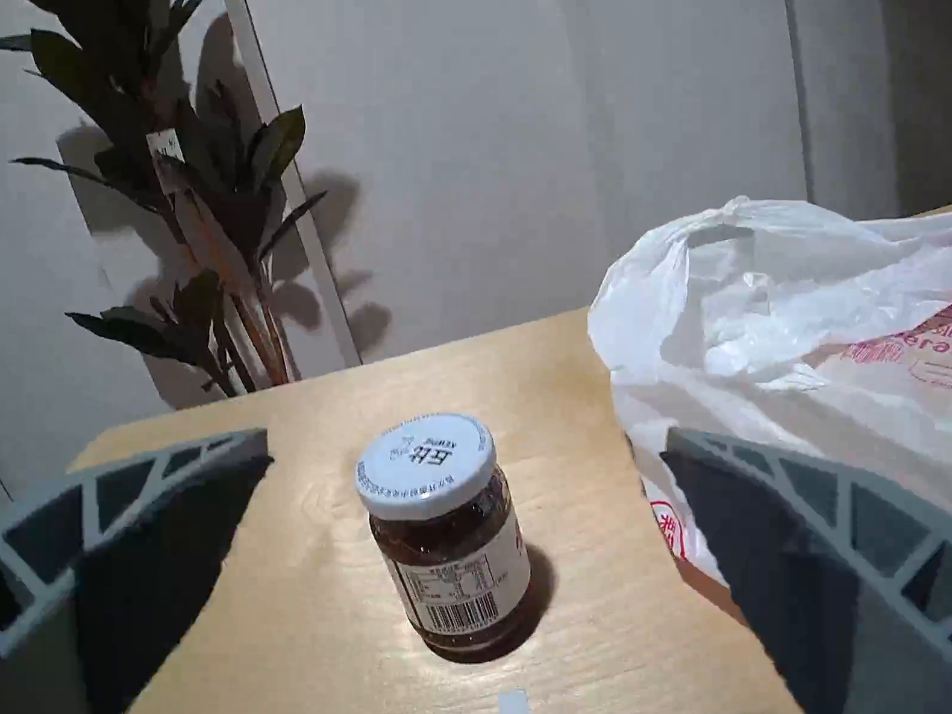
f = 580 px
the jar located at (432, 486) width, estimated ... 53 mm
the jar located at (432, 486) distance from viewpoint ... 204 mm
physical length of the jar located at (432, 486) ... 96 mm
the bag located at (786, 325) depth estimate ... 371 mm
